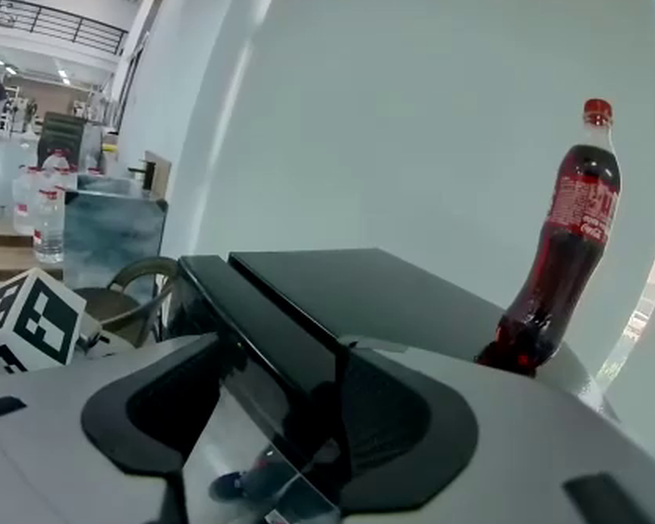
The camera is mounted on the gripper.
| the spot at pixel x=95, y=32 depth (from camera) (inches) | 89.5 |
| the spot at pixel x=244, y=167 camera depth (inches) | 38.6 |
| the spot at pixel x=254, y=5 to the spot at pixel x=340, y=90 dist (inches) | 33.8 |
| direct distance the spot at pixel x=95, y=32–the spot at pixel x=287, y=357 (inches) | 308.0 |
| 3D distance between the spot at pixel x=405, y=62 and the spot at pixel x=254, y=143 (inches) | 27.1 |
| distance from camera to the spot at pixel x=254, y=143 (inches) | 36.8 |
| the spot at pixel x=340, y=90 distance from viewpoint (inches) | 27.2 |
